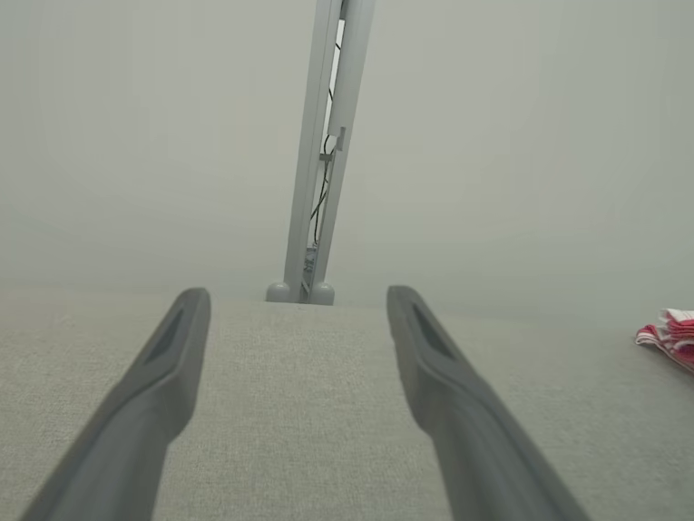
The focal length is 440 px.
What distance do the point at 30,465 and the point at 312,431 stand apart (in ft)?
0.52

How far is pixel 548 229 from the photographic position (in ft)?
2.57

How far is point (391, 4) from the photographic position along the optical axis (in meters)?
0.61

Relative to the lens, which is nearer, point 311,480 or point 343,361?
point 311,480

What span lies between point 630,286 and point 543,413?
64.4 cm

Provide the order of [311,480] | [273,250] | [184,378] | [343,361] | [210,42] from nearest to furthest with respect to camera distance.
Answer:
1. [184,378]
2. [311,480]
3. [343,361]
4. [210,42]
5. [273,250]

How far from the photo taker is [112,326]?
345mm

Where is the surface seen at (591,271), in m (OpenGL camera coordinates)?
(0.432, -0.021, -0.833)

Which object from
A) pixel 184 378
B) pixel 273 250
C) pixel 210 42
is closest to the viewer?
pixel 184 378

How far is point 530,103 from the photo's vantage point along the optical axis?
2.262 feet

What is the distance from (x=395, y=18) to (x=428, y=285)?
0.42 m

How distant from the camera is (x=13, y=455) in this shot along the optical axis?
21.8 centimetres

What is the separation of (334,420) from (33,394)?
0.19 m

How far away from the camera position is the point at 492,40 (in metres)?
0.64

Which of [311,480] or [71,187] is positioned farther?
[71,187]

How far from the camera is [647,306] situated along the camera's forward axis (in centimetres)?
88.3

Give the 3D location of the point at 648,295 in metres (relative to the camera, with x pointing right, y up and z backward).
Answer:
(0.556, -0.065, -0.872)

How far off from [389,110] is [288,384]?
47.8 cm

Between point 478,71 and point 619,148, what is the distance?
0.886 feet

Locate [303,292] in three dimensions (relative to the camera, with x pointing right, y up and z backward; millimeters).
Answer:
(-80, -57, -777)

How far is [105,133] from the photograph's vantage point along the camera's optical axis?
59.4 centimetres

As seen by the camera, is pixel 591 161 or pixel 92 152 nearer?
pixel 92 152

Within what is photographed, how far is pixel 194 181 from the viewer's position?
64.6 centimetres
